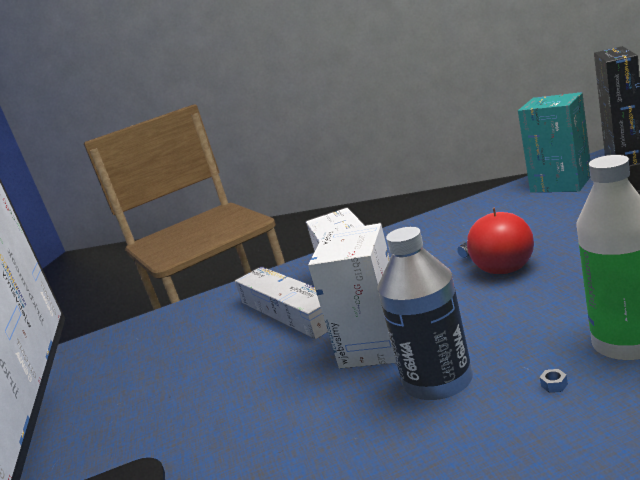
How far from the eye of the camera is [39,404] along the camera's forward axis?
57.6 centimetres

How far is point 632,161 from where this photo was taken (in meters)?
0.927

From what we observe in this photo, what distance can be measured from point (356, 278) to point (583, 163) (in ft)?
1.619

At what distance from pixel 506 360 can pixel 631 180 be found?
0.779 feet

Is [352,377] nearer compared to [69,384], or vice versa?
[352,377]

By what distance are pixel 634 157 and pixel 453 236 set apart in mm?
285

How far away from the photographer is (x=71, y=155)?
12.636ft

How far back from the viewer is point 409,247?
554mm

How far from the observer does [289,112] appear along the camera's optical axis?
3.421 m

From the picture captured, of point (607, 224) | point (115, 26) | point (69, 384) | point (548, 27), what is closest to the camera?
point (607, 224)

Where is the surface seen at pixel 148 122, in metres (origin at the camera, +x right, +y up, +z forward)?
(-0.604, 0.414, 2.282)

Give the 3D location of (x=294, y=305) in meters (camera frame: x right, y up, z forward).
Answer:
(-0.030, -0.077, 0.760)

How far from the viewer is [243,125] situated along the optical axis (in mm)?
3514

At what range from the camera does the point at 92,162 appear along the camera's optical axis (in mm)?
2214

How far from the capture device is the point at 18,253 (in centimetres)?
66.4

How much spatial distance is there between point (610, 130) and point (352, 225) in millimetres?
420

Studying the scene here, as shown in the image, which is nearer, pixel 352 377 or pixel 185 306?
pixel 352 377
